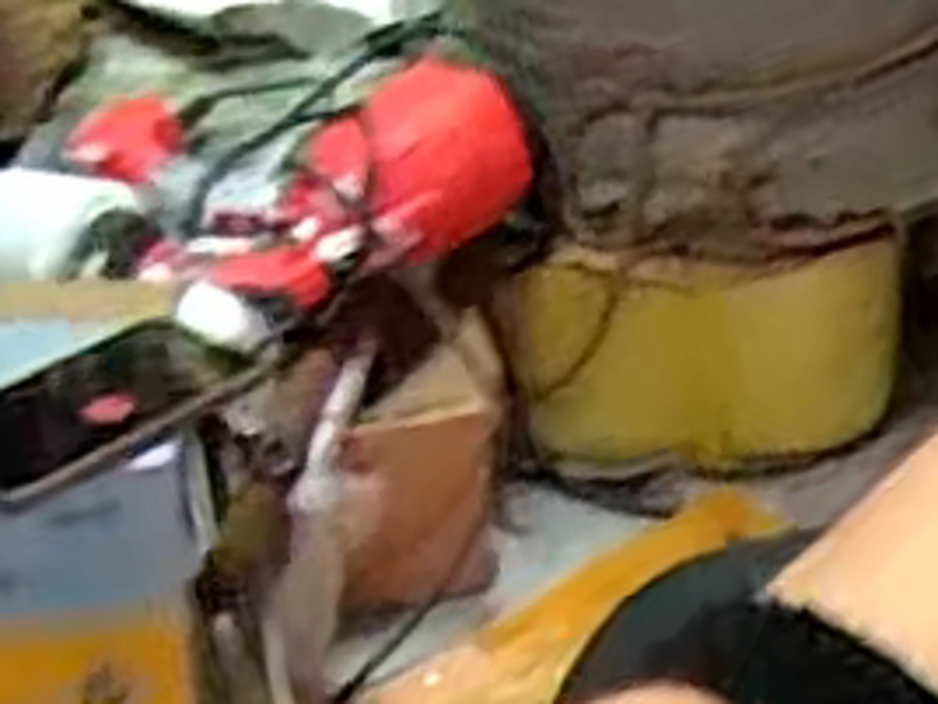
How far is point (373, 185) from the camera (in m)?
1.14
